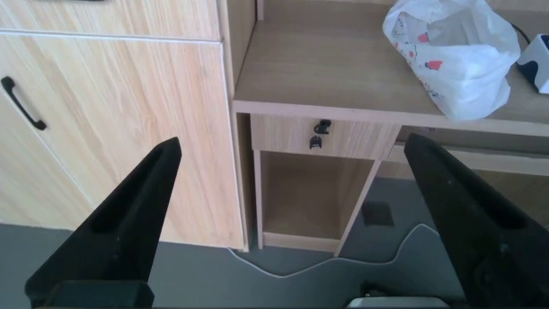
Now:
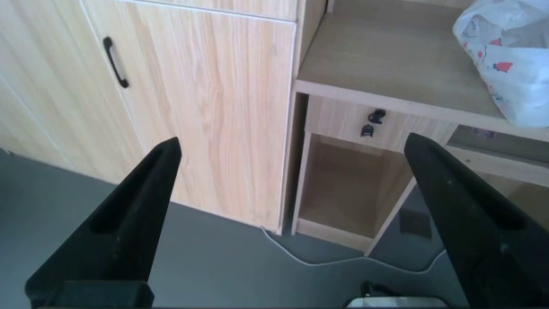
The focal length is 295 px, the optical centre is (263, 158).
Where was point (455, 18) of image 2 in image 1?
[383, 16]
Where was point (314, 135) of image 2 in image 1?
[262, 152]
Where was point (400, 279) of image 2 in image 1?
[371, 273]
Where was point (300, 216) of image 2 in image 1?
[264, 230]
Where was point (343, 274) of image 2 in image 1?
[316, 279]
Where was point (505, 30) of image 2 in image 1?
[429, 24]
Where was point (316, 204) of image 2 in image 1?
[278, 215]
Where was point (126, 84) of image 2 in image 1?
[42, 126]
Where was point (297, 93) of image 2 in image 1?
[238, 114]
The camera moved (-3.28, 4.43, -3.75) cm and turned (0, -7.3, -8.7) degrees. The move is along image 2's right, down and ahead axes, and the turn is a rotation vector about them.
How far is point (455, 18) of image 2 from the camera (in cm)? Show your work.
In image 1: (383, 16)
Lens distortion: small
Corrected for the turn = (383, 16) rotated by (0, 7.3, 8.7) degrees = (452, 30)
Disparity in y = 30 − 18 = 12 px
Pixels from centre = 30 − 158 = -128 px
Depth = (focal length × move down − pixels from centre × move ahead) / disparity = (295 × 4.43 − (-128) × (-3.75)) / 12 = (1306.85 − 480) / 12 = 826.85 / 12 = 68.9 cm
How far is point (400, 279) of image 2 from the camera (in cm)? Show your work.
In image 1: (371, 273)
Lens distortion: small
Corrected for the turn = (371, 273) rotated by (0, 7.3, 8.7) degrees = (396, 298)
Disparity in y = 298 − 279 = 19 px
Pixels from centre = 298 − 158 = 140 px
Depth = (focal length × move down − pixels from centre × move ahead) / disparity = (295 × 4.43 − 140 × (-3.75)) / 19 = (1306.85 − (-525)) / 19 = 1831.85 / 19 = 96.4 cm
